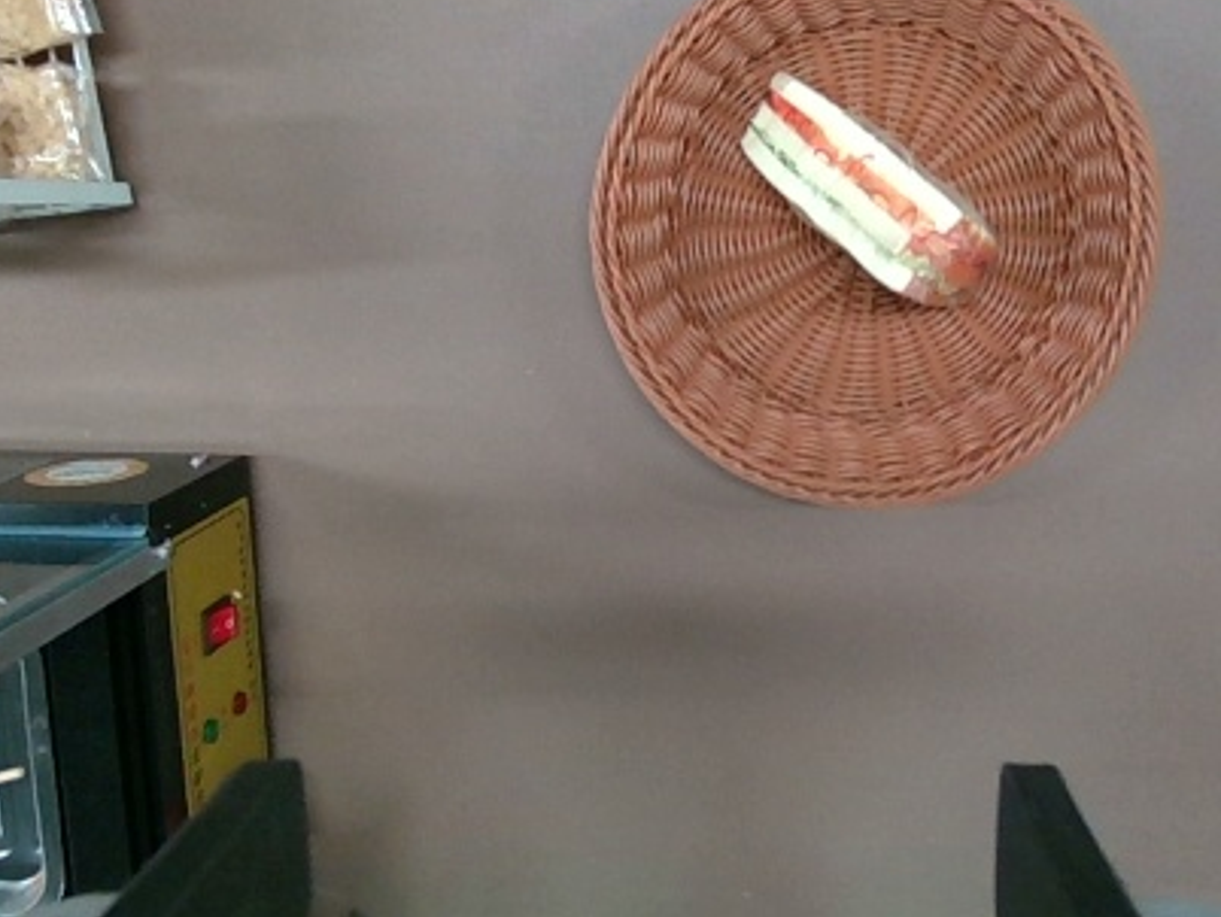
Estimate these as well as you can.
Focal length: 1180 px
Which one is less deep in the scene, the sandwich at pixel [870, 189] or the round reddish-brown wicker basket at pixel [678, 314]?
sandwich
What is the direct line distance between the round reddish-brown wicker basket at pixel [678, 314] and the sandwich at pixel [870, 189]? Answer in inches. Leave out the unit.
5.9
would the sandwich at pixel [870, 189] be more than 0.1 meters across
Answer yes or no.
no
